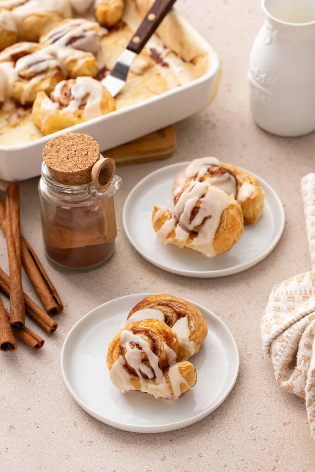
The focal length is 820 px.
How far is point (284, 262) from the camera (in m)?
0.83
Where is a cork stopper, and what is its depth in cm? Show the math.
Location: (71, 158)
Endpoints: (48, 169), (98, 145)
Size in the image = sqrt((98 - 48)^2 + (169 - 145)^2) = 55 px
Physical size: about 5.0 cm
Depth = focal length * physical size / size in the image = 820 * 5.0 / 55 = 74.5 cm
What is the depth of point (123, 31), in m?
1.06
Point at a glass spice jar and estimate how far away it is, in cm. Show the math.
Location: (77, 221)
Endpoints: (44, 162), (89, 266)
Size in the image = sqrt((89 - 44)^2 + (266 - 162)^2) = 113 px
Physical size: about 10.9 cm
Depth = focal length * physical size / size in the image = 820 * 10.9 / 113 = 79.1 cm
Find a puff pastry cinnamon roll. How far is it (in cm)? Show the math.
Location: (200, 219)
Endpoints: (152, 216), (242, 222)
Size in the image = sqrt((242 - 152)^2 + (222 - 216)^2) = 90 px
Physical size: about 8.8 cm
Depth = focal length * physical size / size in the image = 820 * 8.8 / 90 = 80.2 cm
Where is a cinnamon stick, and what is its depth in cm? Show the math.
Location: (14, 256)
Endpoints: (11, 182), (17, 328)
Size in the image = sqrt((17 - 11)^2 + (328 - 182)^2) = 146 px
Physical size: about 14.6 cm
Depth = focal length * physical size / size in the image = 820 * 14.6 / 146 = 82.0 cm
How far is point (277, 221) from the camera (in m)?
0.86
